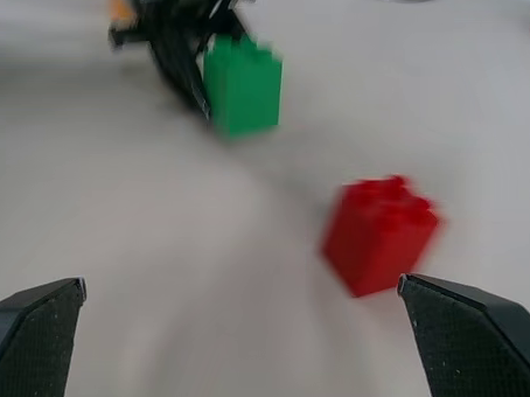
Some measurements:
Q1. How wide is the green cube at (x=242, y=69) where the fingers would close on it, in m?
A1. 0.043

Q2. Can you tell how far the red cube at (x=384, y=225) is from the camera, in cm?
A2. 17.5

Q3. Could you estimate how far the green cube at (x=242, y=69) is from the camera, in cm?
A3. 24.4

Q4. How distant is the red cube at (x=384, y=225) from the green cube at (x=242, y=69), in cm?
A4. 12.2

